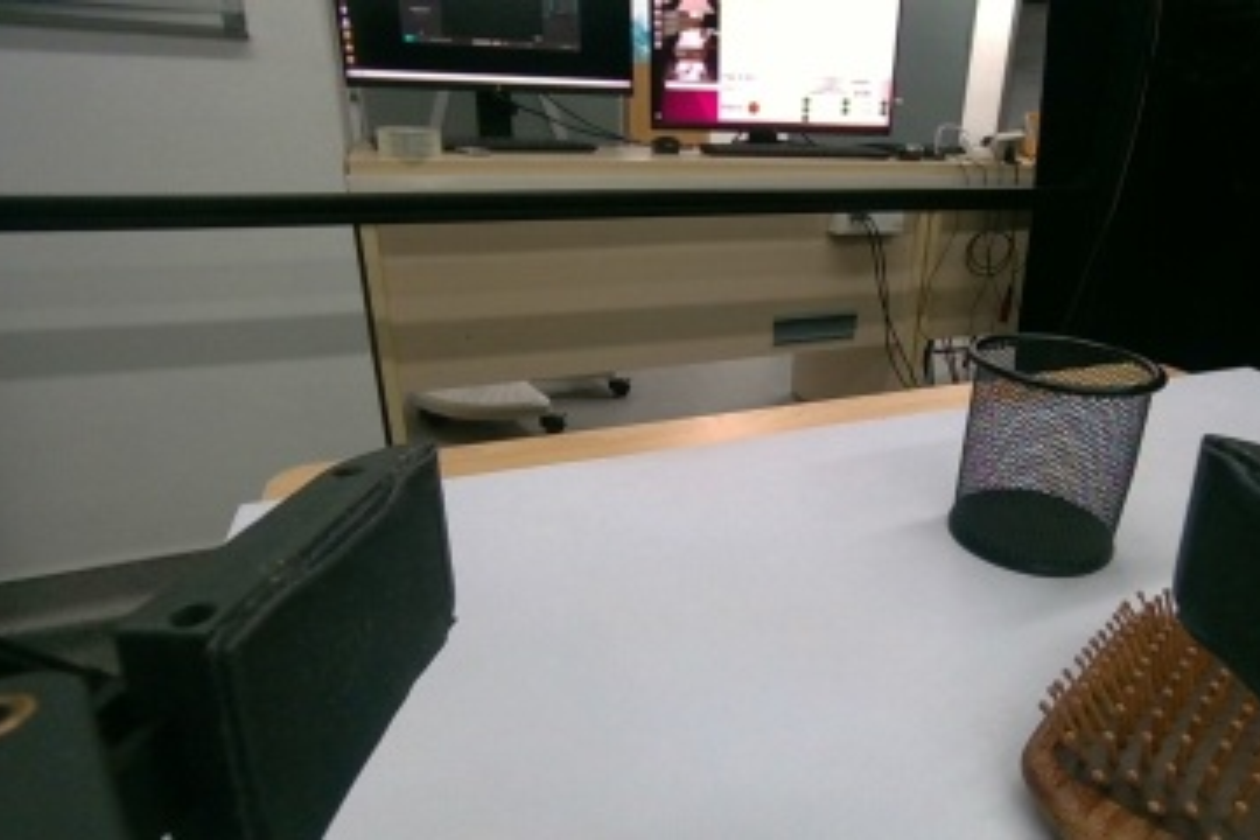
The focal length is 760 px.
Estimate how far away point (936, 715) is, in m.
0.28
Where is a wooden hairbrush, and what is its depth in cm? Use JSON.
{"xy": [1160, 761], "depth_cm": 22.1}
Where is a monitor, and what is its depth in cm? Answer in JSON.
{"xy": [771, 68], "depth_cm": 179.0}
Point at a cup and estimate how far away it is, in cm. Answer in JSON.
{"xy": [1062, 390], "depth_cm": 33.4}
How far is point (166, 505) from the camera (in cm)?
129.3
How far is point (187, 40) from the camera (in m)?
1.09
